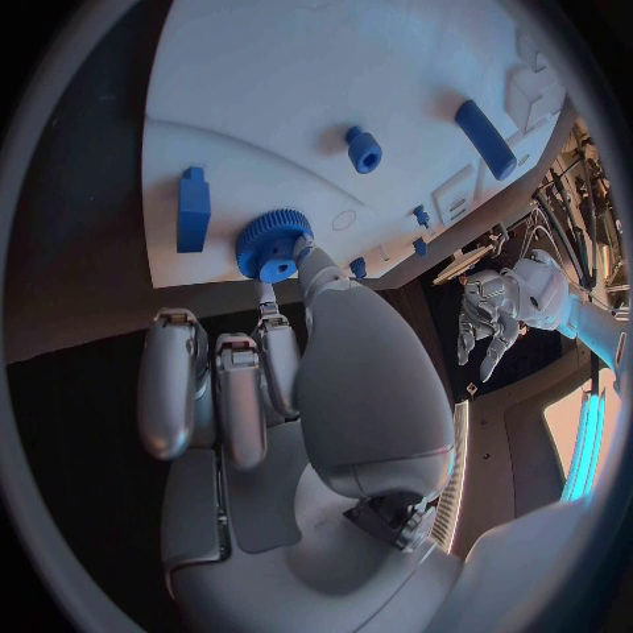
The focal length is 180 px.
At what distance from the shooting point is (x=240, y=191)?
0.081 meters

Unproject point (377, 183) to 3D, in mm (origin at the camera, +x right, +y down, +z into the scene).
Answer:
(43, -70, 99)

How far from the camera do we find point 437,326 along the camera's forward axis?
219.6 centimetres

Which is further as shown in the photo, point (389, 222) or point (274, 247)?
point (389, 222)

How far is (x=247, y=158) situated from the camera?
0.067m

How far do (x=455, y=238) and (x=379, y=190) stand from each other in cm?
39.2

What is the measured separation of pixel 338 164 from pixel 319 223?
6.1cm

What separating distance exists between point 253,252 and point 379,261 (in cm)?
22.9

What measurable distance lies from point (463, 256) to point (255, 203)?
5.714 feet

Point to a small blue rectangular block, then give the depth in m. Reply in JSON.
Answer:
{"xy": [194, 209], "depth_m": 0.053}

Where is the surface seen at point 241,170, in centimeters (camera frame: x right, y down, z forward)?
(-3.4, -5.6, 7.1)

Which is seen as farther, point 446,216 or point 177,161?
point 446,216

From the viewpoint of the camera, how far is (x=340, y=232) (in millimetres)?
160

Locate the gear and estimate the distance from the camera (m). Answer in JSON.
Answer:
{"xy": [274, 245], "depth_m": 0.110}

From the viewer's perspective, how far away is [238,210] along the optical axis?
91 millimetres

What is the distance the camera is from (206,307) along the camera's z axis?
189 millimetres

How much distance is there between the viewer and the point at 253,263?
0.120 metres

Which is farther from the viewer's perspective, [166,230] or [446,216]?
[446,216]

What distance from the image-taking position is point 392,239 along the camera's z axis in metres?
0.218
